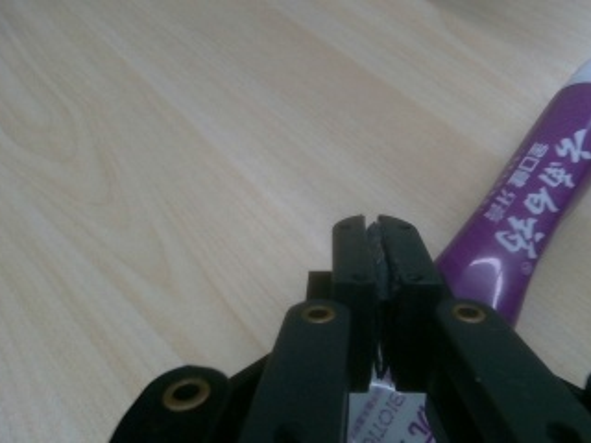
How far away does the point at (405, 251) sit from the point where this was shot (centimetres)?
8.4 cm.
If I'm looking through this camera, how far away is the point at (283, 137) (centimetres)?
17.3 cm.
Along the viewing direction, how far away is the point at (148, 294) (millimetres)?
143 mm.
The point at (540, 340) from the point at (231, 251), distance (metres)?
0.108 m.
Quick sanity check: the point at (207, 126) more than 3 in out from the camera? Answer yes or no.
Yes.
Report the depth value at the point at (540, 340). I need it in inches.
4.8 in.
